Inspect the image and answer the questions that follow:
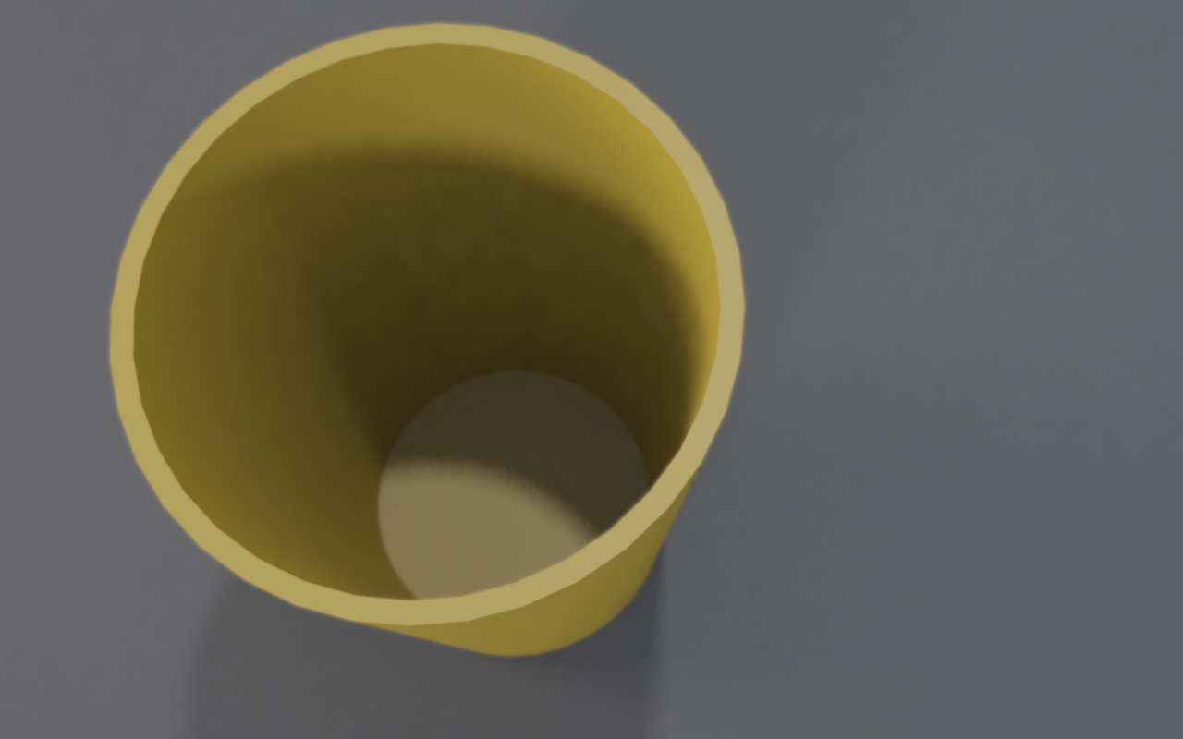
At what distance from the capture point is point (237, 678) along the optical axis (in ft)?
1.009

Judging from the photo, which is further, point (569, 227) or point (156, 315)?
point (569, 227)

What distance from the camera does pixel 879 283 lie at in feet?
1.061

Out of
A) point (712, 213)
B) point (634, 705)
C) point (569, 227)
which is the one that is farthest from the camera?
point (634, 705)

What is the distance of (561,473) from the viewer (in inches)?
12.26

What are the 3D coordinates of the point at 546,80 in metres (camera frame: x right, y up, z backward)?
(-0.006, 0.039, -0.225)

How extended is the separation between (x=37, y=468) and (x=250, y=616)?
0.172 feet

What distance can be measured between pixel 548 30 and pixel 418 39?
126mm

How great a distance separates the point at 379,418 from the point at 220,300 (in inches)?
2.78

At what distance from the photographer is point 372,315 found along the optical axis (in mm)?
280

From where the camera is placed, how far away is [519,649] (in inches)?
11.18

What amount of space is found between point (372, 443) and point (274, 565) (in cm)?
10.3

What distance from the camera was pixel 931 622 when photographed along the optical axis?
0.993ft

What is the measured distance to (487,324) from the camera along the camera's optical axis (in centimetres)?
30.0

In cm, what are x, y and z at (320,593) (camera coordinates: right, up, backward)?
(-3.3, -2.7, -20.1)

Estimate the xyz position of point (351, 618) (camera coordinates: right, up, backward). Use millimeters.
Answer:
(-29, -30, -199)

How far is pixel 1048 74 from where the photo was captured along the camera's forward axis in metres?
0.335

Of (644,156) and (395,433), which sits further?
(395,433)

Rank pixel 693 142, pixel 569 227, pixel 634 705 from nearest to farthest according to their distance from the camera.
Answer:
1. pixel 569 227
2. pixel 634 705
3. pixel 693 142

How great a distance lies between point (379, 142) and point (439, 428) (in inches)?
3.39

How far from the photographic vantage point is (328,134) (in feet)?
0.772

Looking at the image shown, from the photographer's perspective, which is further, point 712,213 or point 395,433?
point 395,433

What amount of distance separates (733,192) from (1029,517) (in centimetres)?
8.5
